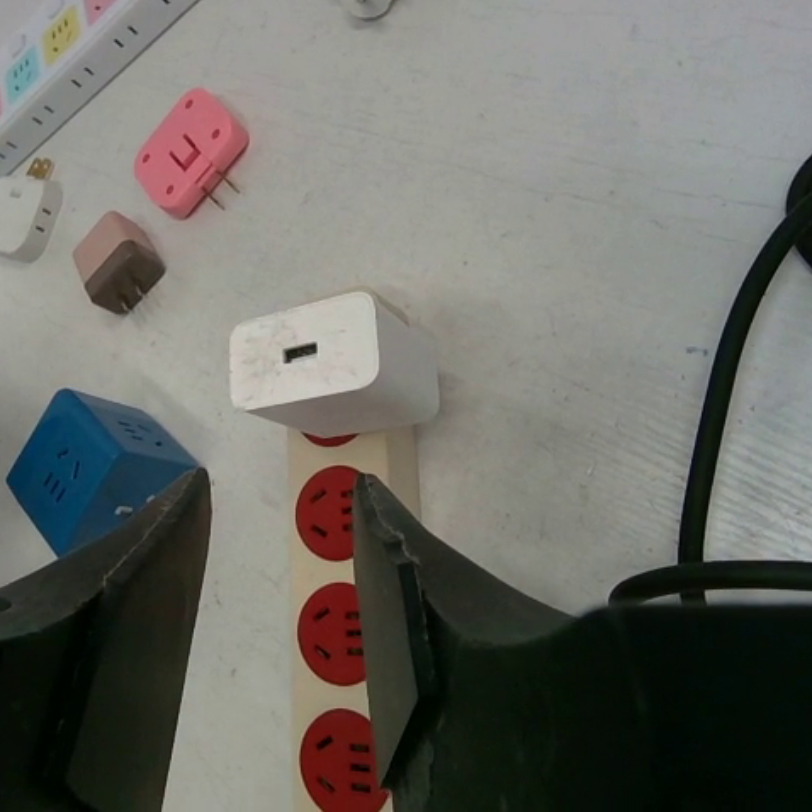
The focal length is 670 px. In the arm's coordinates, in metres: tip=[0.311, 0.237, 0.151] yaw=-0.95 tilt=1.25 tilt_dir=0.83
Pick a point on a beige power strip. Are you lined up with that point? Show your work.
Beige power strip: at (381, 454)
Where the gripper would land, going straight down: (474, 545)
Gap right in the image: about -0.024 m
Gap up in the image: about 0.032 m
Image right, in the arm's axes = (cos(yaw), sin(yaw)) = (cos(-0.95), sin(-0.95)) = (0.582, -0.813)
Image up, in the arm's axes = (-sin(yaw), cos(yaw)) = (0.813, 0.582)
Move = gap right * image right + gap up * image up = -0.024 * (0.582, -0.813) + 0.032 * (0.813, 0.582) = (0.012, 0.038) m
Target = tip + move = (0.311, 0.237) + (0.012, 0.038) = (0.323, 0.275) m
Length of the move = sqrt(0.012^2 + 0.038^2) = 0.040 m
Lined up (within 0.02 m)? 0.040 >= 0.02, so no
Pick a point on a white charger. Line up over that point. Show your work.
White charger: at (335, 366)
Where the gripper would land, going straight down: (474, 545)
Gap right in the image: about -0.010 m
Gap up in the image: about 0.046 m
Image right, in the arm's axes = (cos(yaw), sin(yaw)) = (cos(-0.95), sin(-0.95)) = (0.582, -0.813)
Image up, in the arm's axes = (-sin(yaw), cos(yaw)) = (0.813, 0.582)
Move = gap right * image right + gap up * image up = -0.010 * (0.582, -0.813) + 0.046 * (0.813, 0.582) = (0.032, 0.035) m
Target = tip + move = (0.311, 0.237) + (0.032, 0.035) = (0.343, 0.272) m
Length of the move = sqrt(0.032^2 + 0.035^2) = 0.047 m
Already lined up (within 0.02 m)? 0.047 >= 0.02, so no
